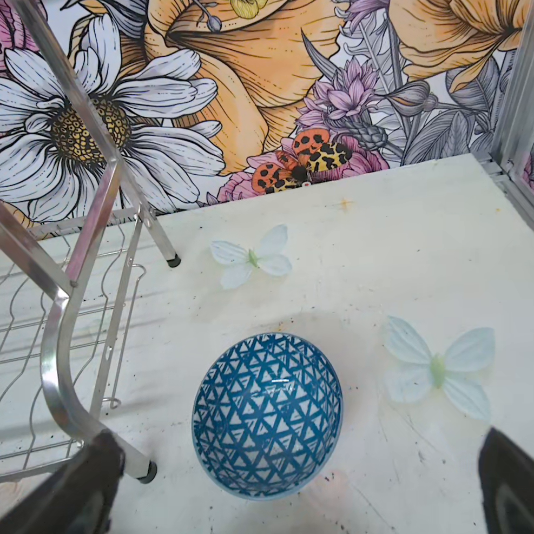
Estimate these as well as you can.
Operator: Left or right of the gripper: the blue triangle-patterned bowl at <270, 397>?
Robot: left
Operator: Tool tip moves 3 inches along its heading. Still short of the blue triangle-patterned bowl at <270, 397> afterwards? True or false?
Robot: true
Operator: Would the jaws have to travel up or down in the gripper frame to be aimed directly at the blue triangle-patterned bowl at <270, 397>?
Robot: down
